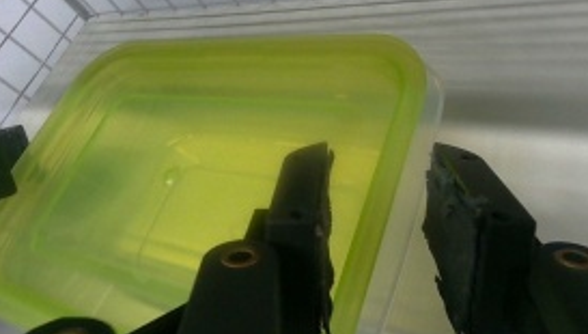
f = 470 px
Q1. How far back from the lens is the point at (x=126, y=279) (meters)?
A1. About 0.185 meters

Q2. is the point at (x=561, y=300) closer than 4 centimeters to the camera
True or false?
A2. False

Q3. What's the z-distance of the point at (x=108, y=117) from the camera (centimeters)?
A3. About 20.1 centimeters

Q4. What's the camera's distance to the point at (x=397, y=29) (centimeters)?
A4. About 21.2 centimeters

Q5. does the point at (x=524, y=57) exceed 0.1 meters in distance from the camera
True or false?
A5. True

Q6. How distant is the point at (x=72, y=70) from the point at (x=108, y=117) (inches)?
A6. About 5.6 inches

